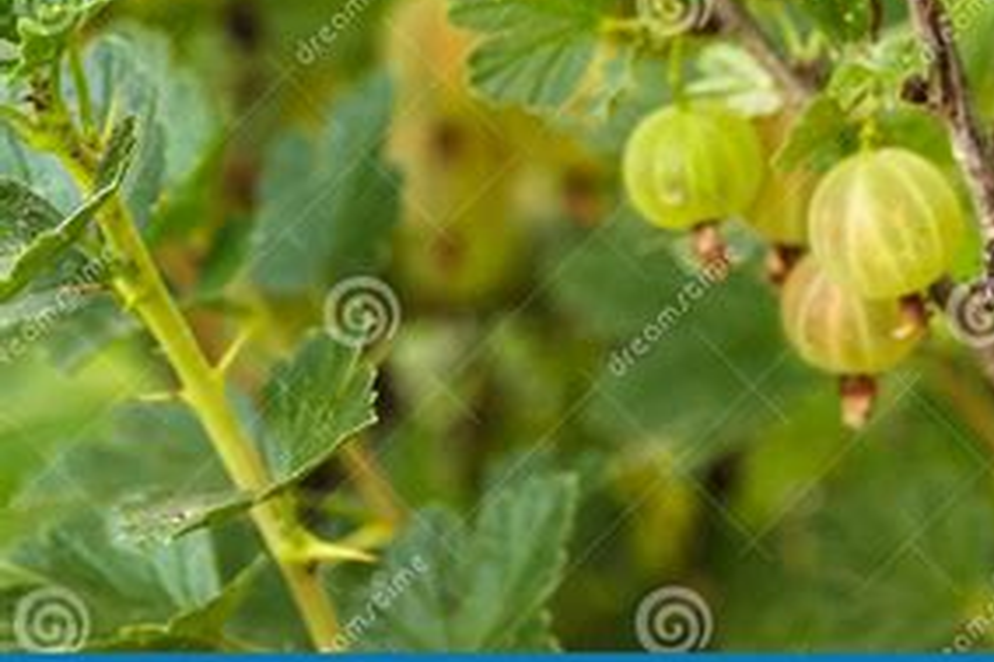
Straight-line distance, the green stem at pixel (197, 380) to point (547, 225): 16.0 cm.
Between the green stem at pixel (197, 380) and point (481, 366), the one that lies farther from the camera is point (481, 366).
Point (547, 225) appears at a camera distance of 52.4 cm.
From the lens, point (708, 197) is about 36.3 cm away.
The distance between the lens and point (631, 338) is 47.4 cm.
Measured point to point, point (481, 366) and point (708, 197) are 16.6 cm apart.
